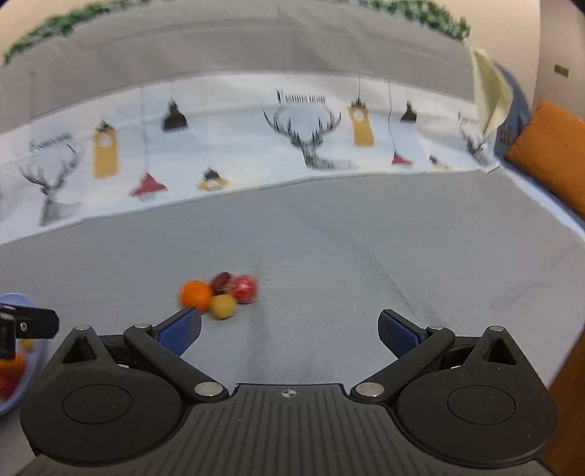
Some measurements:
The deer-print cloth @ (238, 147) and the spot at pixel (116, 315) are 42.2 cm apart.
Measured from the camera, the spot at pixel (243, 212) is 43.8 cm away.
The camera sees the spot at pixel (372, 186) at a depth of 53.2 cm.
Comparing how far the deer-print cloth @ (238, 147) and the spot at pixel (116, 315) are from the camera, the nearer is the spot at pixel (116, 315).
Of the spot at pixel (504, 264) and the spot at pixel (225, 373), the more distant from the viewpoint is the spot at pixel (504, 264).
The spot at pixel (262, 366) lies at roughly 23.4 cm from the camera.
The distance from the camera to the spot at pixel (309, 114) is 58.4 cm.
